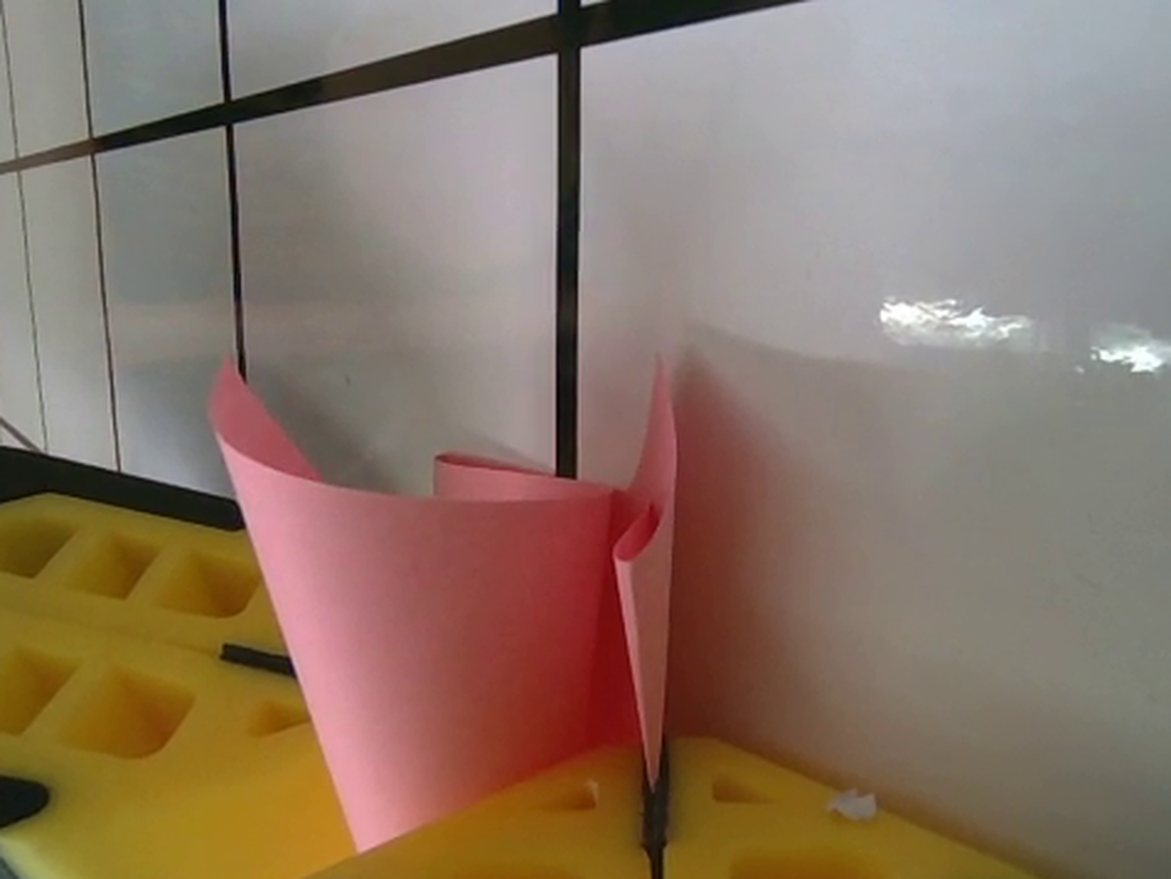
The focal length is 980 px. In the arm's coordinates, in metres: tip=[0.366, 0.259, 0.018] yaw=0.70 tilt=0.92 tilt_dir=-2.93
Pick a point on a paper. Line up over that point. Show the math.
Paper: pixel (476, 626)
Spot straight below the gripper: (700, 780)
Error right in the picture ≈ -0.004 m
Error up in the picture ≈ 0.019 m
Picture right, in the arm's axes = (cos(yaw), sin(yaw)) = (cos(0.70), sin(0.70)) = (0.765, 0.644)
Picture up, in the arm's axes = (-sin(yaw), cos(yaw)) = (-0.644, 0.765)
Move = error right · picture right + error up · picture up = -0.004 · (0.765, 0.644) + 0.019 · (-0.644, 0.765) = (-0.015, 0.012) m
Target = tip + move = (0.366, 0.259) + (-0.015, 0.012) = (0.351, 0.271) m
Length of the move = √((-0.015)² + 0.012²) = 0.019 m
Lined up to begin with (within 0.02 m)? 0.019 < 0.02, so yes
